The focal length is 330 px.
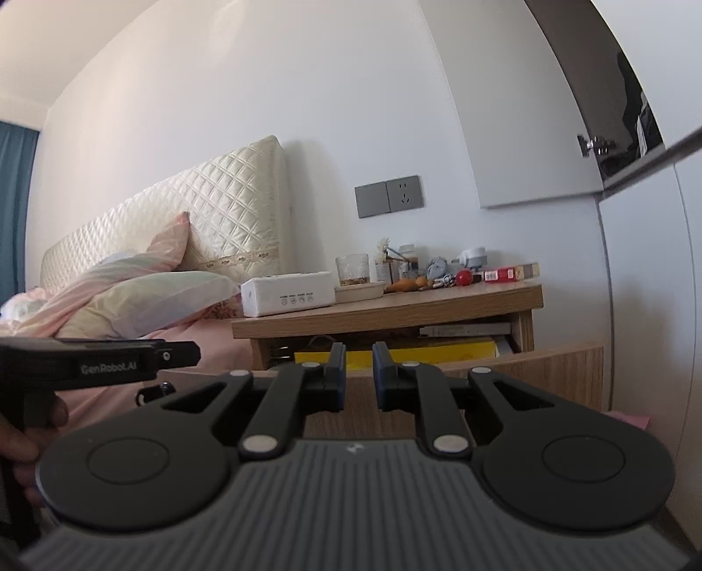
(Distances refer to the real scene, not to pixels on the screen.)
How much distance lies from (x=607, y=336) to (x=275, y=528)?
0.934 m

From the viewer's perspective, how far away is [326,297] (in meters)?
0.536

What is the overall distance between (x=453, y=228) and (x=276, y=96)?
0.704 metres

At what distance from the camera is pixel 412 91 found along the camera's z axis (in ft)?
2.682

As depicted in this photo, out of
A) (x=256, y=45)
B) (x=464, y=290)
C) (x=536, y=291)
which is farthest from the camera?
(x=256, y=45)

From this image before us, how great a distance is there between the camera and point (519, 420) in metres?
0.061

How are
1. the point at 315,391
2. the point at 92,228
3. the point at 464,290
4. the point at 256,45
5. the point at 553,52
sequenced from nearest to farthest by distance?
the point at 315,391 → the point at 464,290 → the point at 553,52 → the point at 256,45 → the point at 92,228

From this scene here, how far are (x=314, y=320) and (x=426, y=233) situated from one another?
1.658 ft

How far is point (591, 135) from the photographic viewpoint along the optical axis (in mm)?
643

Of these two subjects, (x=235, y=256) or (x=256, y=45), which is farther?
(x=256, y=45)

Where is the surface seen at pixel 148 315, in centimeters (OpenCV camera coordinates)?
(-37.1, 7.5, 49.1)

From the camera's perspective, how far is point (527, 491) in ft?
0.134

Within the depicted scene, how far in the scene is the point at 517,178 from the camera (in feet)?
2.369

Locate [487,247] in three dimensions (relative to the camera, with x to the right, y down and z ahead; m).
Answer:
(0.326, -0.064, 0.773)

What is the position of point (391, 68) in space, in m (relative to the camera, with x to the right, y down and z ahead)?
(0.101, -0.610, 0.832)

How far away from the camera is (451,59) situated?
755mm

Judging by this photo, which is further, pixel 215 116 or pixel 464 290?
pixel 215 116

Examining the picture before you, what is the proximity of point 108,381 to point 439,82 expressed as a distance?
96.5 cm

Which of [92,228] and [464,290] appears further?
[92,228]

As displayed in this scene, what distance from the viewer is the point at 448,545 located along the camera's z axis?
0.033 m

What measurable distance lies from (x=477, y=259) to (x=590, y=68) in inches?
27.39

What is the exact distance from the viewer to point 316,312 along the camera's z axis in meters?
0.458

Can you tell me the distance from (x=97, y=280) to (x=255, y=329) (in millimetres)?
396
